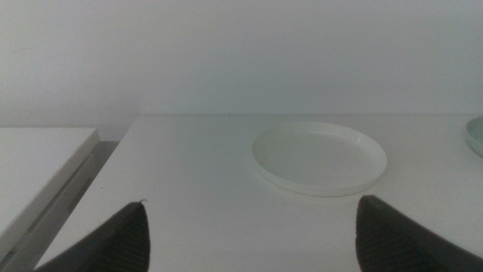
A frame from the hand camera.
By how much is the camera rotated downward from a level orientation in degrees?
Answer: roughly 27 deg
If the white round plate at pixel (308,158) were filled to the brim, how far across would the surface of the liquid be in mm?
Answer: roughly 176 mm
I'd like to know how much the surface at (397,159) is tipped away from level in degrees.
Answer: roughly 0 deg
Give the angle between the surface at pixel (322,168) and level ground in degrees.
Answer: roughly 0 deg
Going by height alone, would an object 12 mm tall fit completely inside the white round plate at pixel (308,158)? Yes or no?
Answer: yes
